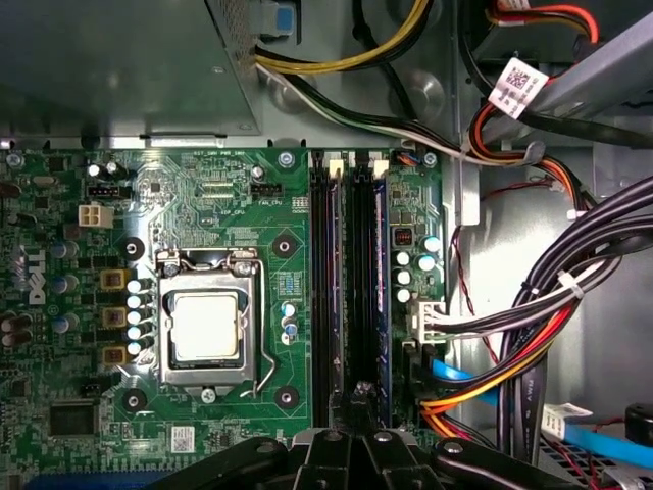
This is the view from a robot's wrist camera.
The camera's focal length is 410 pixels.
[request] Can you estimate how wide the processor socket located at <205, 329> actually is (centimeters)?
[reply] Maybe 3.1cm.
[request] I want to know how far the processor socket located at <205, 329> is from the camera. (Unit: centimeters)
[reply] Estimated at 19.4cm.
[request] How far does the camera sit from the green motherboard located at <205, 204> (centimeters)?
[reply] About 20.0cm from the camera.
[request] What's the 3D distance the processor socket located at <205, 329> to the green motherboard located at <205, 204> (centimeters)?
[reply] Approximately 6.1cm.
